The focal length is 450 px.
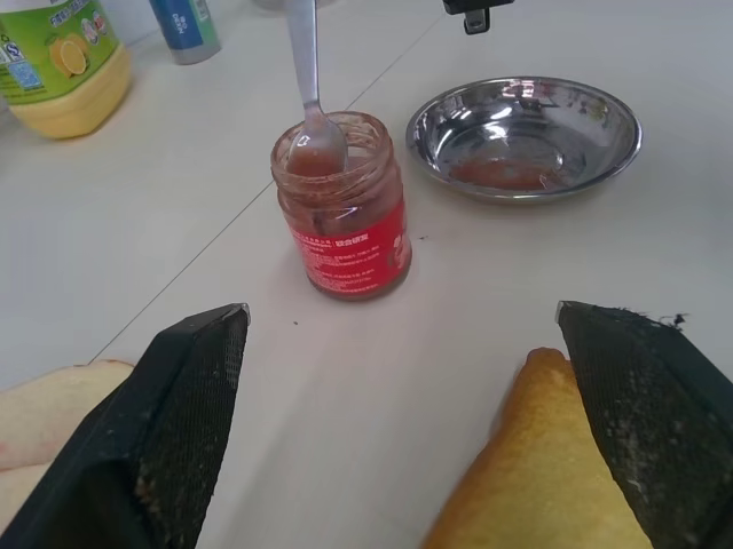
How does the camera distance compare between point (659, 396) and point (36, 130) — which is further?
point (36, 130)

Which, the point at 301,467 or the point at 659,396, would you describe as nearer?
the point at 659,396

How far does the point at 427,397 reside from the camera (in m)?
0.207

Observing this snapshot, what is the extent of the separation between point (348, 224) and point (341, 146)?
0.033 m

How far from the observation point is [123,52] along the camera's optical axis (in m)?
0.490

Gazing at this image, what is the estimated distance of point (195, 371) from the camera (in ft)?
0.239

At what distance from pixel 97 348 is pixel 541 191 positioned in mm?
266

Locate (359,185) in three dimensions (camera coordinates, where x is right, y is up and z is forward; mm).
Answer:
(-3, 39, 195)

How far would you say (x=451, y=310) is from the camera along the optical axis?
23.8 centimetres

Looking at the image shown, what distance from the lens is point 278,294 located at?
0.262 meters

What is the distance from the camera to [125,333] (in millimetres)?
262

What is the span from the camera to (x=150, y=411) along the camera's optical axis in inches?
2.40

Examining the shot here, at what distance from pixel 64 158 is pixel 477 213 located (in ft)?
1.271

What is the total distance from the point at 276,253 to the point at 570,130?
0.213 metres

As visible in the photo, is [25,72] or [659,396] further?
[25,72]

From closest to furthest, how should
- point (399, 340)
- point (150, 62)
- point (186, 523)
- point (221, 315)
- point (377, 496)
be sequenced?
point (186, 523) < point (221, 315) < point (377, 496) < point (399, 340) < point (150, 62)

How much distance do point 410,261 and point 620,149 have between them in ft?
0.497

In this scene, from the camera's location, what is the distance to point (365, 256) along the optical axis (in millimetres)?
214

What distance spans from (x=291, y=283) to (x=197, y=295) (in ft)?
0.193

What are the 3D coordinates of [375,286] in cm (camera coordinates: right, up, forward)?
(0.5, -0.5, 23.0)

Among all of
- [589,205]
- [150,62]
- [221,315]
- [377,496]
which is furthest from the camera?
[150,62]

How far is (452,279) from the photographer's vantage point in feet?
0.825

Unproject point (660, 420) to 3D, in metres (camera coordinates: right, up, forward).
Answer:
(0.045, -0.022, 0.068)
